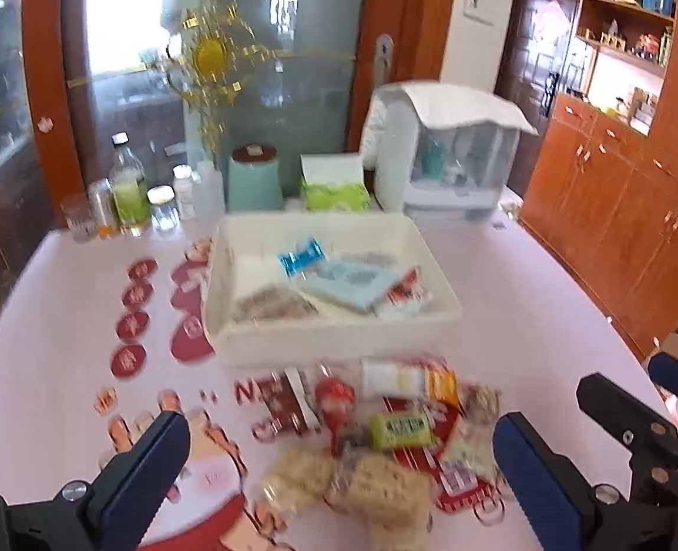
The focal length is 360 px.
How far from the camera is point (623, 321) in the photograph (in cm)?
156.9

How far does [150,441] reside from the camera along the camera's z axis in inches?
3.18

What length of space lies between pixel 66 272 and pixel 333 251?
51.4 cm

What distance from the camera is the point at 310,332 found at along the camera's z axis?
406 millimetres

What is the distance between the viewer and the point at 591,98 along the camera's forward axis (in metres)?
1.755

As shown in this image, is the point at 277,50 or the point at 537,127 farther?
the point at 537,127

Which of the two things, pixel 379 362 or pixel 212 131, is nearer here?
pixel 379 362

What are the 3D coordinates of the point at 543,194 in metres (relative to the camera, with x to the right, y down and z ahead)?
(1.342, -0.566, 2.074)

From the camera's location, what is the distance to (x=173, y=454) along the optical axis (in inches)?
3.49

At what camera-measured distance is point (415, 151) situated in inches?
24.05

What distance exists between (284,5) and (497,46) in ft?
1.595

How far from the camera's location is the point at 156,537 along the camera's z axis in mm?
257

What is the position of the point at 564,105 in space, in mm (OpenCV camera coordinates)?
(1387, -1099, 1751)

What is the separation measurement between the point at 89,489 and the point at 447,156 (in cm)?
70.8

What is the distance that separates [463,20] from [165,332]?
83.8 cm

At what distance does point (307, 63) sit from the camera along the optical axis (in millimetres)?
648

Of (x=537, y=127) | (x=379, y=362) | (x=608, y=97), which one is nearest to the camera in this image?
(x=379, y=362)

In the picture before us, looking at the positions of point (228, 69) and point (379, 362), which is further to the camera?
point (228, 69)

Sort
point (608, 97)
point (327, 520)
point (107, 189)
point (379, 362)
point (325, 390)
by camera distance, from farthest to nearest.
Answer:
point (608, 97), point (107, 189), point (379, 362), point (325, 390), point (327, 520)

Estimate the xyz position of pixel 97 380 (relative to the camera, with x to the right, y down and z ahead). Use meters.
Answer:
(-0.324, 0.132, 0.390)

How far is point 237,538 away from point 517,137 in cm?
80.5

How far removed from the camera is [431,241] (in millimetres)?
717

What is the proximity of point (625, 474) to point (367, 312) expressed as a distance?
1.524 feet
